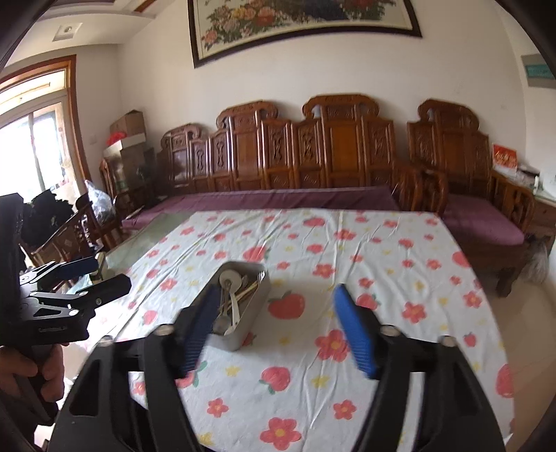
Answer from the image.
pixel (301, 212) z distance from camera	32.6 inches
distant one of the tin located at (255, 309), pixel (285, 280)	Pixel (285, 280)
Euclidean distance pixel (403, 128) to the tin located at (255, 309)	56.6 inches
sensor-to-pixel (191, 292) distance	20.0 inches
